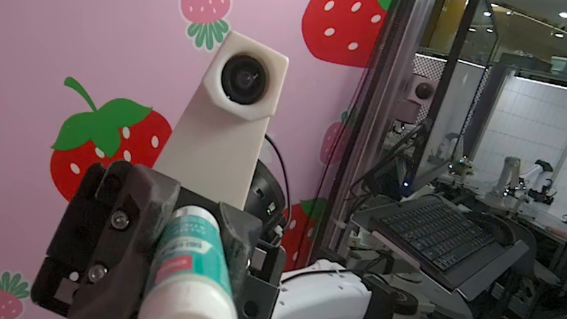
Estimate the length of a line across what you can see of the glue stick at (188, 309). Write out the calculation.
Actual size ≈ 2.0 cm
Opposite edges: (140, 309), (235, 309)
Apparent size = 235 − 140 = 95 px
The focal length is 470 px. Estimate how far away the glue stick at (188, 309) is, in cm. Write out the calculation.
Distance from the camera = focal length × actual size ÷ apparent size = 470 × 2.0 ÷ 95 = 9.9 cm
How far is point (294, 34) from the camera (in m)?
0.642
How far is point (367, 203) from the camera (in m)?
0.753
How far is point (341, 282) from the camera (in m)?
0.478
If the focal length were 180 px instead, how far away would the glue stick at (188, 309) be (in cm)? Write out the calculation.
Distance from the camera = focal length × actual size ÷ apparent size = 180 × 2.0 ÷ 95 = 3.8 cm
